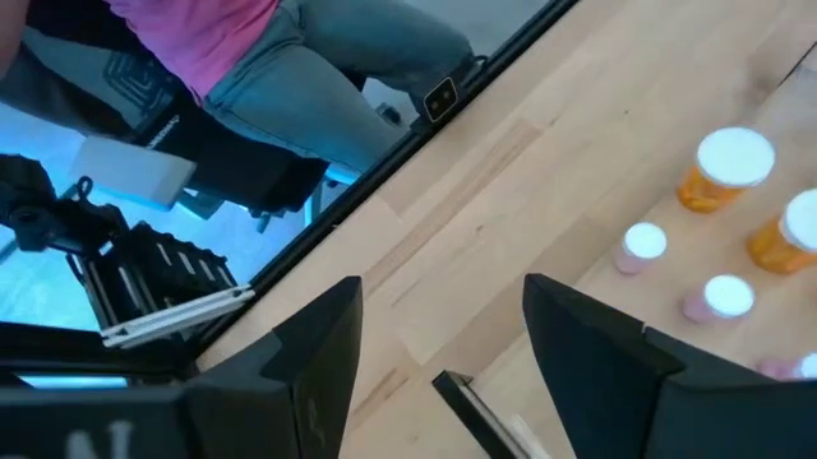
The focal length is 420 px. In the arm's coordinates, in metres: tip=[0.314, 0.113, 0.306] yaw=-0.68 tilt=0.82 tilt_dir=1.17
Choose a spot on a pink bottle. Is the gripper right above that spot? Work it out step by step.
Pink bottle: pixel (721, 301)
Spot straight below the gripper: (509, 376)
Gap right in the image ~ 0.142 m
Gap up in the image ~ 0.039 m
Image right, in the arm's axes = (cos(yaw), sin(yaw)) = (cos(-0.68), sin(-0.68)) = (0.778, -0.629)
Image up, in the arm's axes = (-sin(yaw), cos(yaw)) = (0.629, 0.778)
Move = gap right * image right + gap up * image up = 0.142 * (0.778, -0.629) + 0.039 * (0.629, 0.778) = (0.135, -0.059) m
Goal = tip + move = (0.314, 0.113) + (0.135, -0.059) = (0.449, 0.054) m
Distance to move = sqrt(0.135**2 + (-0.059)**2) = 0.147 m
Lined up (within 0.02 m)? 0.147 >= 0.02, so no
